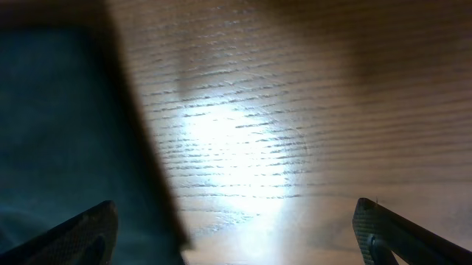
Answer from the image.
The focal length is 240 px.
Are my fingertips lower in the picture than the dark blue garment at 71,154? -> Yes.
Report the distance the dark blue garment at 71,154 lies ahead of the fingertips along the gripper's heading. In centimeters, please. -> It's 5.0 cm.
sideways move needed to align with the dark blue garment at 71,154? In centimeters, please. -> It's 9.6 cm left.
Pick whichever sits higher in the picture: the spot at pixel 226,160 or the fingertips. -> The spot at pixel 226,160 is higher in the picture.
